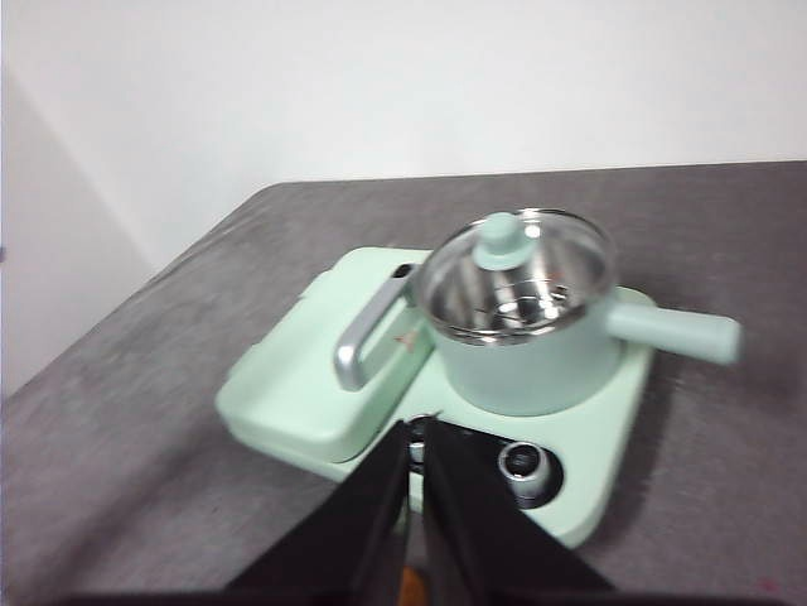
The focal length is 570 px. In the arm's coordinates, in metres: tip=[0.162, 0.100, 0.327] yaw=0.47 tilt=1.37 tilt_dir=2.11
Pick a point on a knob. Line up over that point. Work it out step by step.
Knob: at (525, 466)
Going straight down, the gripper lands: below the image
Offset right in the image ≈ 0.002 m
Offset up in the image ≈ 0.180 m
Image right, in the arm's axes = (cos(yaw), sin(yaw)) = (cos(0.47), sin(0.47)) = (0.892, 0.453)
Image up, in the arm's axes = (-sin(yaw), cos(yaw)) = (-0.453, 0.892)
Move = offset right * image right + offset up * image up = 0.002 * (0.892, 0.453) + 0.180 * (-0.453, 0.892) = (-0.080, 0.161) m
New position = tip + move = (0.162, 0.100) + (-0.080, 0.161) = (0.082, 0.261) m
Length of the move = sqrt((-0.080)^2 + 0.161^2) = 0.180 m
Lined up before moving (within 0.02 m)? 0.180 >= 0.02, so no
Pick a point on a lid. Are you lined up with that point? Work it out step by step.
Lid: at (517, 274)
Going straight down, the gripper lands: below the image
Offset right in the image ≈ 0.033 m
Offset up in the image ≈ 0.284 m
Image right, in the arm's axes = (cos(yaw), sin(yaw)) = (cos(0.47), sin(0.47)) = (0.892, 0.453)
Image up, in the arm's axes = (-sin(yaw), cos(yaw)) = (-0.453, 0.892)
Move = offset right * image right + offset up * image up = 0.033 * (0.892, 0.453) + 0.284 * (-0.453, 0.892) = (-0.099, 0.268) m
New position = tip + move = (0.162, 0.100) + (-0.099, 0.268) = (0.063, 0.368) m
Length of the move = sqrt((-0.099)^2 + 0.268^2) = 0.286 m
Lined up (within 0.02 m)? 0.286 >= 0.02, so no
